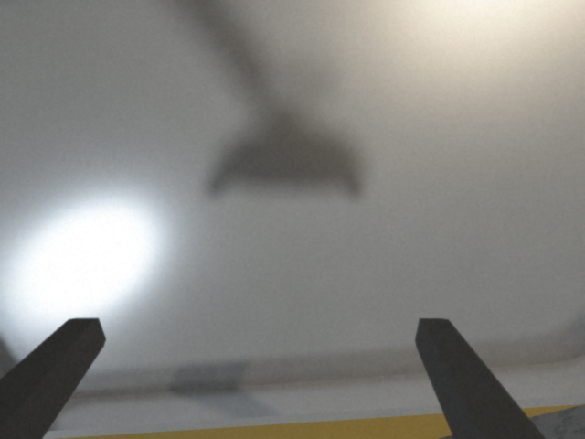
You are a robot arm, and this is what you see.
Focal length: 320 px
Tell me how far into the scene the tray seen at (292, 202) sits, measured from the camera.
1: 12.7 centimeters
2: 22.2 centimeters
1
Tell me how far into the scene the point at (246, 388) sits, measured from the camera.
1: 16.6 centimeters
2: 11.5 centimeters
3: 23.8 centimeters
1
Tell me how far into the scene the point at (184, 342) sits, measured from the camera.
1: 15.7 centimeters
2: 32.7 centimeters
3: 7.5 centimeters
1
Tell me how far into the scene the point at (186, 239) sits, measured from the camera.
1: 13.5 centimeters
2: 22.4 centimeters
1
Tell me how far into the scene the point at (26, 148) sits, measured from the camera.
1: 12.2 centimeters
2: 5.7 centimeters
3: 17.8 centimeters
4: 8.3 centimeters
1
